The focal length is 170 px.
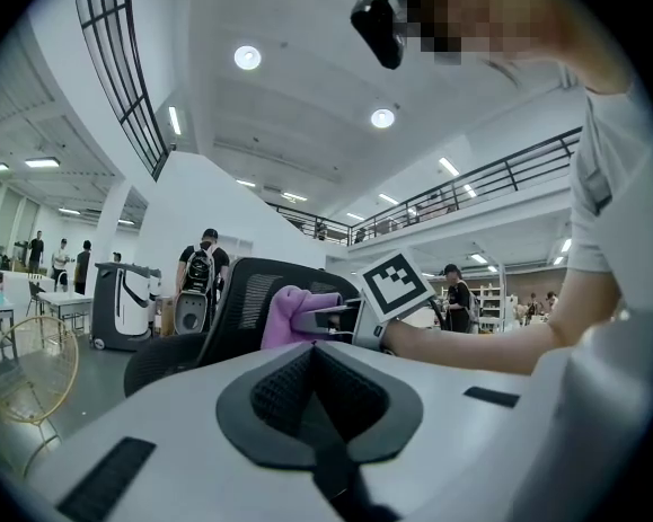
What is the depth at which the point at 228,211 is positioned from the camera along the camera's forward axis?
2835 millimetres

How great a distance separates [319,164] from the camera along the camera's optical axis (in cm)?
581.9

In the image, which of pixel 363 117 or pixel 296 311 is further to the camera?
pixel 363 117

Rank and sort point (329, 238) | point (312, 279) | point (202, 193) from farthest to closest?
point (329, 238), point (202, 193), point (312, 279)

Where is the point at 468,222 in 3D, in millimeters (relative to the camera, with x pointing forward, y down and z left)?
(2626, -705, -2623)

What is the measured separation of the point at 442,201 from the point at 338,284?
4.26 meters

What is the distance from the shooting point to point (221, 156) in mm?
5349

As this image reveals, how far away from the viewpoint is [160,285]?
2.06m

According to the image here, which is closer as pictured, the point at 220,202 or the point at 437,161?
the point at 220,202

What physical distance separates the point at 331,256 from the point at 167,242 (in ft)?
15.17

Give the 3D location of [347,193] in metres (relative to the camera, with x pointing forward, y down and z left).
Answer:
(6.899, -2.858, -0.923)

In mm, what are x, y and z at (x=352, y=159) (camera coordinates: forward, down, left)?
(5426, -3541, -940)

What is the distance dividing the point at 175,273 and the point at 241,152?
208.40 inches

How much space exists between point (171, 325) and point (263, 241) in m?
2.20

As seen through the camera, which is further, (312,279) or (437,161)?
(437,161)

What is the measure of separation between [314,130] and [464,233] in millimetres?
4933

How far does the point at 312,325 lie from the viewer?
211mm

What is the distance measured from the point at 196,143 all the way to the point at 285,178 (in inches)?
146.44

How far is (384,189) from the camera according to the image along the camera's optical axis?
6450 millimetres

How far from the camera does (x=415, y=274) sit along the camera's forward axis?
0.17m

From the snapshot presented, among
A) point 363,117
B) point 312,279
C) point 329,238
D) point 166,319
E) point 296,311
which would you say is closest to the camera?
point 296,311

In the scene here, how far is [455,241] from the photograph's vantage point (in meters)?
3.21

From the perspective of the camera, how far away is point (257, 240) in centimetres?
303.2
